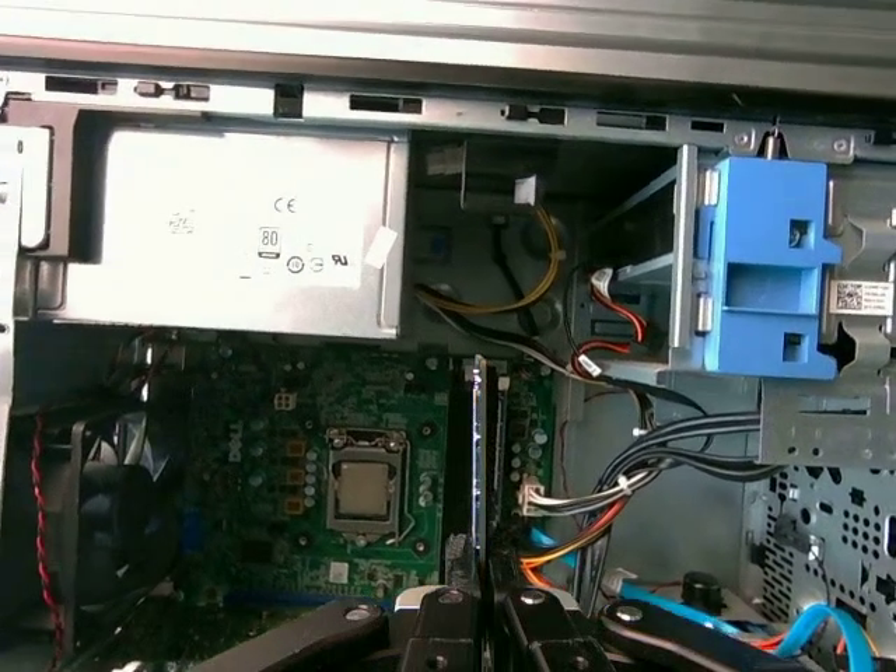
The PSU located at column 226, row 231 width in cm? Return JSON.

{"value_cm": 7.5}

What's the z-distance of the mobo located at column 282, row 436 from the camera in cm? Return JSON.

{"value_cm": 35.3}

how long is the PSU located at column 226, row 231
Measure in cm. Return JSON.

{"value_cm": 11.5}

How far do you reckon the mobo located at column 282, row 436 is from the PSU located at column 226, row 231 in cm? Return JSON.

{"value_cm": 17.5}

